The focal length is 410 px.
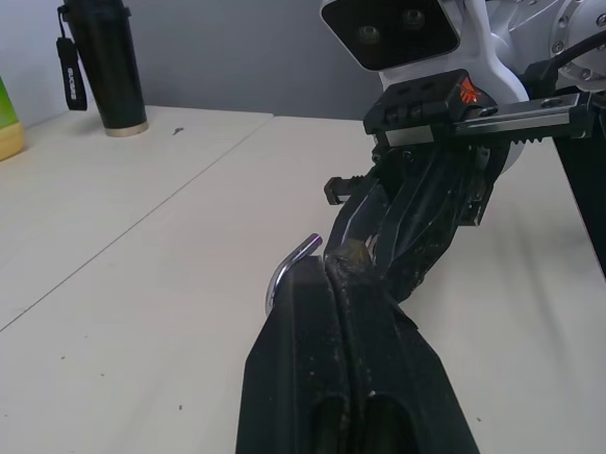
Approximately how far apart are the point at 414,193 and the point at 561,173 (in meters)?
0.323

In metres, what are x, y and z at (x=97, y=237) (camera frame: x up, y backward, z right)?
(-0.009, -0.343, -0.176)

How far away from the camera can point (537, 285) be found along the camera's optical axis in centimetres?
26.9

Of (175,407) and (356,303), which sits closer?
(356,303)

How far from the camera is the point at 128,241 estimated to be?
33.7 cm

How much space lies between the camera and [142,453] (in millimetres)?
187

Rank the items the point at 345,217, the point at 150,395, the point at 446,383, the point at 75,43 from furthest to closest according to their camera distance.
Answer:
the point at 75,43 > the point at 150,395 > the point at 345,217 > the point at 446,383

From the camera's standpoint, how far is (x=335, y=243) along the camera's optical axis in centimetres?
11.5

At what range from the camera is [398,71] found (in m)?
0.177

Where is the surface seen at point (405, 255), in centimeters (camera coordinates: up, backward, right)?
(-0.9, -12.9, 3.2)

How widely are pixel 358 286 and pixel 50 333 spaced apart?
0.829 ft

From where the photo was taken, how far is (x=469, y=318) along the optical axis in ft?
0.812

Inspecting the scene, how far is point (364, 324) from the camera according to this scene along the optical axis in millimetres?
67

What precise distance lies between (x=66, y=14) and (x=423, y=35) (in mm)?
489

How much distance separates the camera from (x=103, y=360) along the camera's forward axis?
233 mm

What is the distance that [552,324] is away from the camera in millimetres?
242

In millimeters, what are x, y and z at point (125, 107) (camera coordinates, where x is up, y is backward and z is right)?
(161, -546, -240)

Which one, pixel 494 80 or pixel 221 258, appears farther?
pixel 221 258

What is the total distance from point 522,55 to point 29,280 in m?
0.363

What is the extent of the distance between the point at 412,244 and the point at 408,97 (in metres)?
0.070

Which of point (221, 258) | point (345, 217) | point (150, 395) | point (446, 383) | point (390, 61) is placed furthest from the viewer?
point (221, 258)

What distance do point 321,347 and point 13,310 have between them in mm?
291

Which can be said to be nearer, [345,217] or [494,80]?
[345,217]
